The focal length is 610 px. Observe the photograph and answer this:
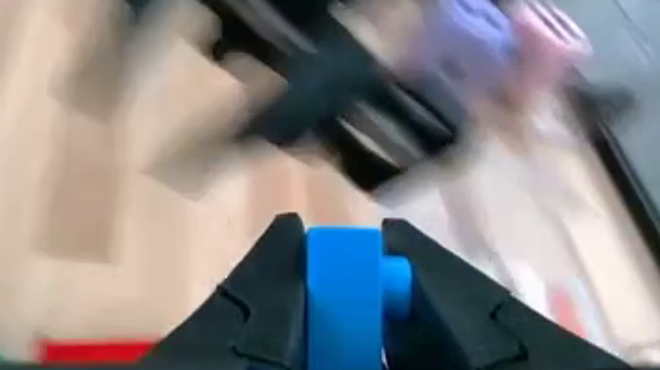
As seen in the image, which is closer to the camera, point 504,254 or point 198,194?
point 198,194

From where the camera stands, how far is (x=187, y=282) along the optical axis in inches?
14.87

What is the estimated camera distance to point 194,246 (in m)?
0.395

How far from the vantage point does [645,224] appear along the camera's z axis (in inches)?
24.38

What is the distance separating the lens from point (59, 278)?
34.3 cm

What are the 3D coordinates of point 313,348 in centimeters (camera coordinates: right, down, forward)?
(-0.2, 2.0, 7.8)

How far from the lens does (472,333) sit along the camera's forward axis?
0.068 meters

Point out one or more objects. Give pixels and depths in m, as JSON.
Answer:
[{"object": "small blue brick", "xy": [343, 333], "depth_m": 0.078}]

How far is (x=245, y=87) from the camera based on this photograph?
0.504 m

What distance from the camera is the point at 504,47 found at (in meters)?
0.568

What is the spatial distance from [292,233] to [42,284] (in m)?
0.290

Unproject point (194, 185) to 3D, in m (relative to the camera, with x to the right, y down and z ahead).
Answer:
(-0.095, 0.000, 0.423)

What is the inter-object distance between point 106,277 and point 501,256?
0.314 metres

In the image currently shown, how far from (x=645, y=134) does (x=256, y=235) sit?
2733 millimetres

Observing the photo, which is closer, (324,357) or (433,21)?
(324,357)

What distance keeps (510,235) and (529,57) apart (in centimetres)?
19.8

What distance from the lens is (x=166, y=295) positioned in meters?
0.367

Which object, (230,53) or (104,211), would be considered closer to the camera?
(230,53)
